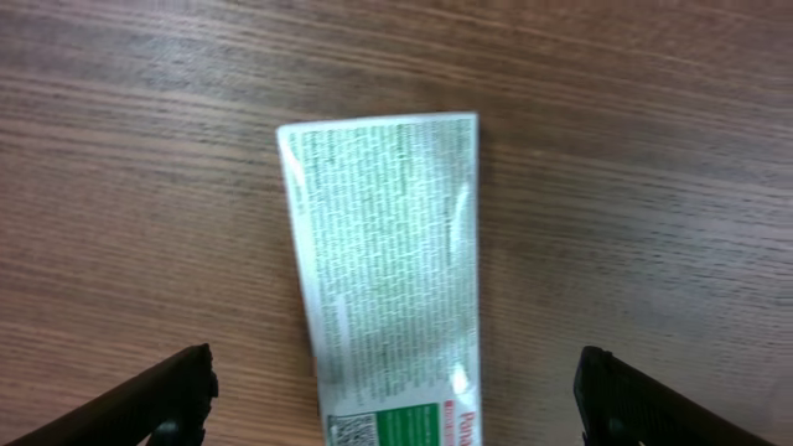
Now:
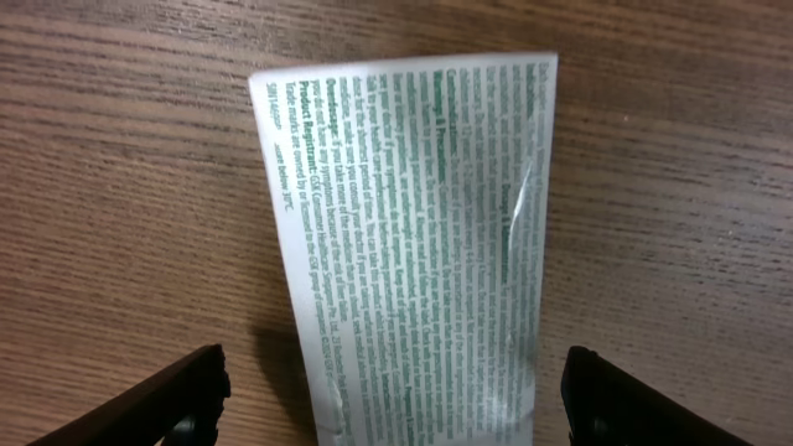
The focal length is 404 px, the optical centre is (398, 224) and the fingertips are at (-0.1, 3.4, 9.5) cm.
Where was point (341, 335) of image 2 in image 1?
[337, 304]
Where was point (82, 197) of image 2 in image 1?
[138, 214]
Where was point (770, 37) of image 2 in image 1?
[628, 99]
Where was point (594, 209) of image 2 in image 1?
[520, 219]
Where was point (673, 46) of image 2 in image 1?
[566, 104]
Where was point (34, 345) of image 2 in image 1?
[85, 333]
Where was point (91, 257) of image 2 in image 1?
[140, 259]
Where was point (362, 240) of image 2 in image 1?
[351, 236]
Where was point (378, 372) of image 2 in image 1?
[363, 332]
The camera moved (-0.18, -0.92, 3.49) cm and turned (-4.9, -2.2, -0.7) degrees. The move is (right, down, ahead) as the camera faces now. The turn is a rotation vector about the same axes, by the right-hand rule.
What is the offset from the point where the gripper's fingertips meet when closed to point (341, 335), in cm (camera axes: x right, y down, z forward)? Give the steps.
Match in image 1: (337, 304)
Lens distortion: small
Corrected for the turn = (337, 304) rotated by (4.9, 2.2, 0.7) degrees = (353, 268)
Disparity in y = 268 - 335 = -67 px
Pixels from centre = 268 - 224 = 44 px
Depth = (focal length * move down - pixels from centre * move ahead) / disparity = (404 * (-0.92) - 44 * 3.49) / (-67) = (-371.68 - 153.56) / (-67) = -525.24 / (-67) = 7.8 cm
Right of the camera = (x - centre x) * depth / focal length = (341 - 398) * 7.8 / 404 = -1.1 cm
Down from the camera = (y - centre y) * depth / focal length = (335 - 224) * 7.8 / 404 = 2.1 cm
Offset = (right, down, depth) - fingertips = (-1.1, 2.1, 7.8) - (-0.1, 3.4, 9.5) = (-1.0, -1.3, -1.7) cm
Between the fingers? no
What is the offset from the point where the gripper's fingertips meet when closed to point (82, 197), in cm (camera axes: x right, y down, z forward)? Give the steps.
Match in image 1: (138, 214)
Lens distortion: small
Corrected for the turn = (138, 214) rotated by (4.9, 2.2, 0.7) degrees = (158, 177)
Disparity in x = 158 - 82 = 76 px
Pixels from centre = 158 - 398 = -240 px
Depth = (focal length * move right - pixels from centre * move ahead) / disparity = (404 * (-0.18) - (-240) * 3.49) / 76 = (-72.72 - (-837.6)) / 76 = 764.88 / 76 = 10.1 cm
Right of the camera = (x - centre x) * depth / focal length = (82 - 398) * 10.1 / 404 = -7.9 cm
Down from the camera = (y - centre y) * depth / focal length = (197 - 224) * 10.1 / 404 = -0.7 cm
Offset = (right, down, depth) - fingertips = (-7.9, -0.7, 10.1) - (-0.1, 3.4, 9.5) = (-7.8, -4.1, 0.6) cm
Between the fingers? no
